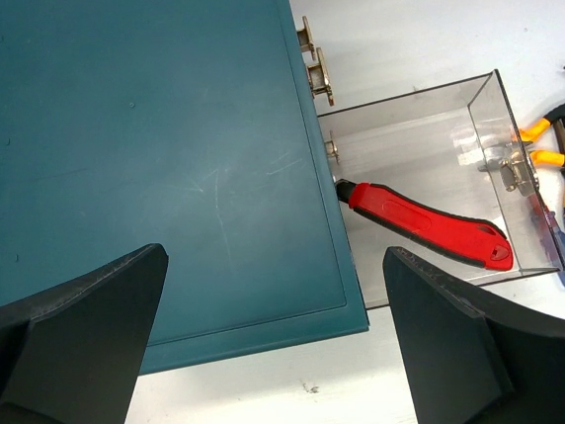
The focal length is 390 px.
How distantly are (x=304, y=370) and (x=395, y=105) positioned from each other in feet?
0.95

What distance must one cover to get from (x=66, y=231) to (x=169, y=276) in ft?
0.25

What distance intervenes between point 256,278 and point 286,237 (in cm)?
2.8

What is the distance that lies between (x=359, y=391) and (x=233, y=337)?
25.6cm

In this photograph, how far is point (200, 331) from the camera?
21.7cm

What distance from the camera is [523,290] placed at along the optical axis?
1.287ft

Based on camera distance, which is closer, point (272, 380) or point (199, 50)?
point (199, 50)

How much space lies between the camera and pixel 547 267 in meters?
0.39

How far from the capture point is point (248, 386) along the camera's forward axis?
1.412ft

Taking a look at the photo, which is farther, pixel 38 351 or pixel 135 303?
pixel 135 303

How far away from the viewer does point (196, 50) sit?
9.74 inches

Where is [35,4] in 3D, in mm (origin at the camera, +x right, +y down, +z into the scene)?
(-179, -150, 277)

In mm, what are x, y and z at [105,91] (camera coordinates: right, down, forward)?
(-117, -80, 255)

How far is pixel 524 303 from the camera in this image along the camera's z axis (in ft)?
1.28

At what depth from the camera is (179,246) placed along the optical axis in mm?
228

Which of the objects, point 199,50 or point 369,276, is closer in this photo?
point 199,50

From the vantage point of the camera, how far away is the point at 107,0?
267 millimetres

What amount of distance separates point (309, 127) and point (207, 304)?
0.381ft

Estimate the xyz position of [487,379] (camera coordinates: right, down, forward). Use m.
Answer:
(0.040, 0.032, 0.074)

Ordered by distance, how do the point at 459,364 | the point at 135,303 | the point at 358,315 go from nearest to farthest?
the point at 459,364 < the point at 135,303 < the point at 358,315

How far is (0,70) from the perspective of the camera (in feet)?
0.90

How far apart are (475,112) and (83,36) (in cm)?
39.2

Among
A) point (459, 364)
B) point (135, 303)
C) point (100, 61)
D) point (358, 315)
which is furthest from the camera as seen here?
point (100, 61)
